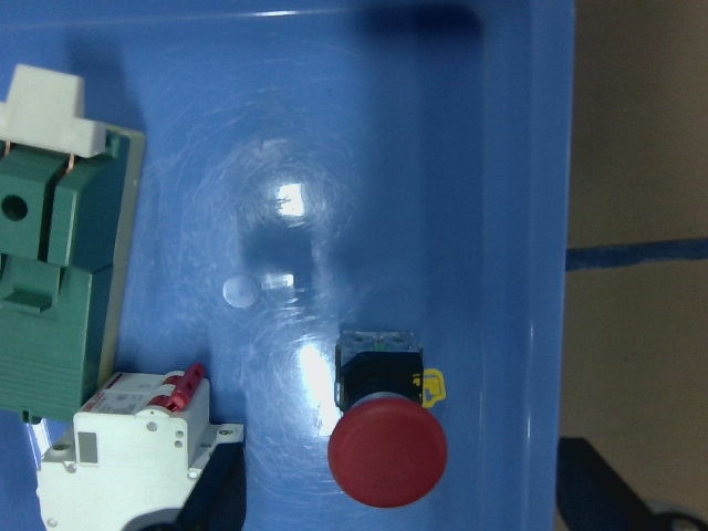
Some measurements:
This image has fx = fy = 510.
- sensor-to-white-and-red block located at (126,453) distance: 19 cm.
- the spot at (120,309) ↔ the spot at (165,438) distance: 6 cm.
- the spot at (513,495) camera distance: 22 cm.
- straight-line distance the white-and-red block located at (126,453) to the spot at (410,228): 14 cm.
